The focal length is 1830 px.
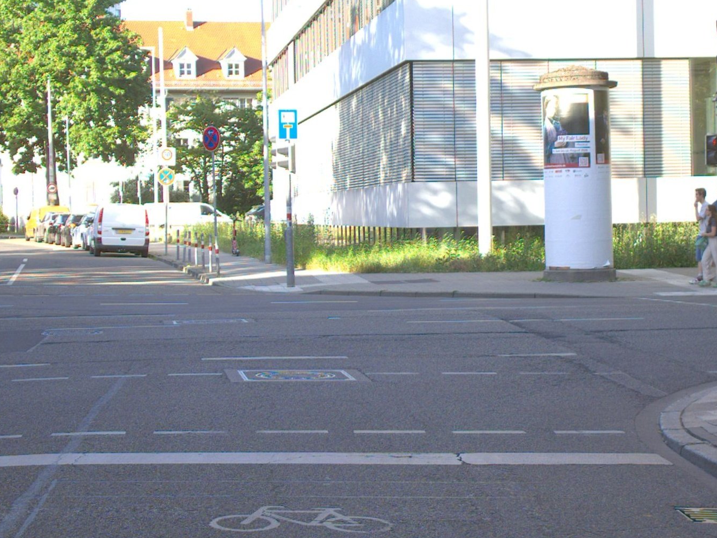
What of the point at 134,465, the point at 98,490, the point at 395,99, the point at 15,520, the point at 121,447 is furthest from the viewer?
the point at 395,99

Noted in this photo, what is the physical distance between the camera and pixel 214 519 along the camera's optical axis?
30.5ft

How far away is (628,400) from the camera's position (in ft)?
49.3

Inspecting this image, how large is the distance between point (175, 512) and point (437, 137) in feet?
125

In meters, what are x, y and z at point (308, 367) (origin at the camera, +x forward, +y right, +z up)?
(17.71, -0.48, -0.94)

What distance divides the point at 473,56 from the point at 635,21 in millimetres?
4343

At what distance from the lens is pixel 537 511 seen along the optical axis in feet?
31.7

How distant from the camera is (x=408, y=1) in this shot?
50.4m

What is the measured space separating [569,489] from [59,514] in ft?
9.67

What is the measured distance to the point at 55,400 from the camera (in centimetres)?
1502

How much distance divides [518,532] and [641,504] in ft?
3.87

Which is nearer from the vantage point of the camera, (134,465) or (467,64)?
(134,465)

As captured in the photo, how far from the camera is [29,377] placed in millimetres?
17182

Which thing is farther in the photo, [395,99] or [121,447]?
[395,99]

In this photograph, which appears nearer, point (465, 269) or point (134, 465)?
point (134, 465)

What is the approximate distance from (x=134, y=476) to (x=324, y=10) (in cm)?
6190

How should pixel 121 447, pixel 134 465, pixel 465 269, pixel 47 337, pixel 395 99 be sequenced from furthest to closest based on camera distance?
pixel 395 99 > pixel 465 269 > pixel 47 337 > pixel 121 447 > pixel 134 465

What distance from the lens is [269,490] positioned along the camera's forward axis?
10397mm

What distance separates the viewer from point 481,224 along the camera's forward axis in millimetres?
47082

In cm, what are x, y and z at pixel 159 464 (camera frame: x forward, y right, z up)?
(1122, -122, -119)

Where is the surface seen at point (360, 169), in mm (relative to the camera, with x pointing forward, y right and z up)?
(62541, 51, 3359)

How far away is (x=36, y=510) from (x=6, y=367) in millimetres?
8905

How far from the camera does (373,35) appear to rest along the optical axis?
5694 centimetres
